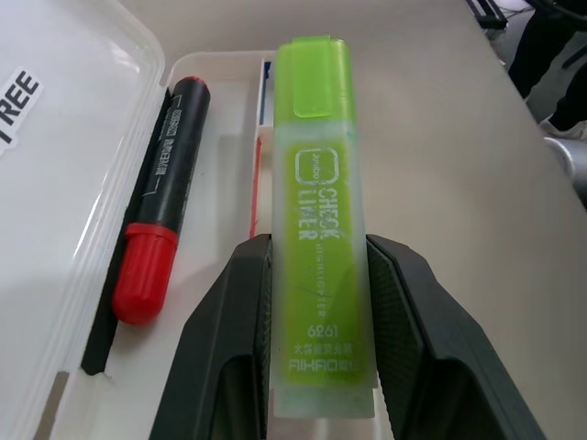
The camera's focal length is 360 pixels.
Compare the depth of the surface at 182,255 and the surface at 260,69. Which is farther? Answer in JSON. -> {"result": "surface at 260,69"}
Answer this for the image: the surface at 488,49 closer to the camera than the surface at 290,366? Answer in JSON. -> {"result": false}
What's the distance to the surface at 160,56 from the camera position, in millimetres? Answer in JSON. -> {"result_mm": 176}
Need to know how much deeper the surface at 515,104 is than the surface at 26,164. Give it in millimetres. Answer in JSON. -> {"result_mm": 99}
